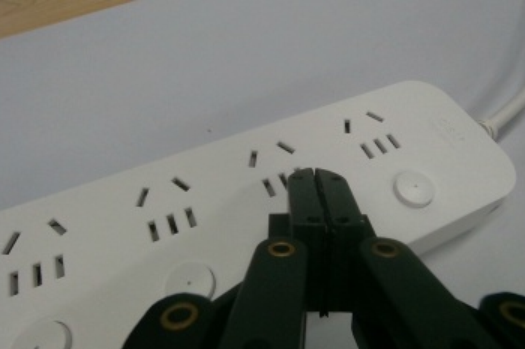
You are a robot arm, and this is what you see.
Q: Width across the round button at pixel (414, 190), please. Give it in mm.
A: 14
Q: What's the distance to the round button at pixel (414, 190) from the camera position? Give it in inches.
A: 4.6
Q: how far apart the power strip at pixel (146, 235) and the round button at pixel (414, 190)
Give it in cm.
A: 9.5
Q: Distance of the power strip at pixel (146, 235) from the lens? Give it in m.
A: 0.107
